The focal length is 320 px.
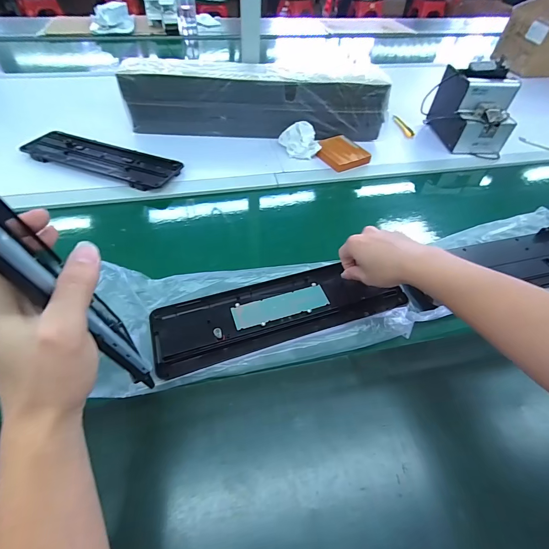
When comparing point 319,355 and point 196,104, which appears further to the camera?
point 196,104

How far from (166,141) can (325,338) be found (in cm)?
64.9

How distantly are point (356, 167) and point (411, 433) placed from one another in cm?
58.0

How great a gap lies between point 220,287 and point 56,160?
1.630 feet

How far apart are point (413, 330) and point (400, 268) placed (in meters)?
0.121

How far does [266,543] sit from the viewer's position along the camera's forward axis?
0.295 m

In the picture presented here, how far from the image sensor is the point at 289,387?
0.384 m

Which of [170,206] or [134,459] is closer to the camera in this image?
[134,459]

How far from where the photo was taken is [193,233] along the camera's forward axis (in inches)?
23.66

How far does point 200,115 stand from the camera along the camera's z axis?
767 mm

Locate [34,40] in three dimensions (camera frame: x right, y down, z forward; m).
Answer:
(-0.923, -0.902, 1.219)

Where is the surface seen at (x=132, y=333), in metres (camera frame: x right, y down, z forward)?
(-0.176, 0.073, 0.394)

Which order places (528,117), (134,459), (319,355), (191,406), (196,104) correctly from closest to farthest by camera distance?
(134,459), (191,406), (319,355), (196,104), (528,117)

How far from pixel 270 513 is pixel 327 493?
0.060m

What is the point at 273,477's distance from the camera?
0.328 meters

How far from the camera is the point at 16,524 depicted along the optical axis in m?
0.180

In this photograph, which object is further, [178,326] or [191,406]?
[178,326]

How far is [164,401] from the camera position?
1.194 feet

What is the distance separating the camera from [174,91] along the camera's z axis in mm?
723

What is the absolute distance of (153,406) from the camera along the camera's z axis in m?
0.358

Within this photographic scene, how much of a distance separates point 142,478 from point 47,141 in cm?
74.4

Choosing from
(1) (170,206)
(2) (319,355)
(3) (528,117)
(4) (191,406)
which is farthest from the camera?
(3) (528,117)

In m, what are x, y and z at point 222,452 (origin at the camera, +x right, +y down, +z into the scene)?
(-0.057, 0.192, 0.342)
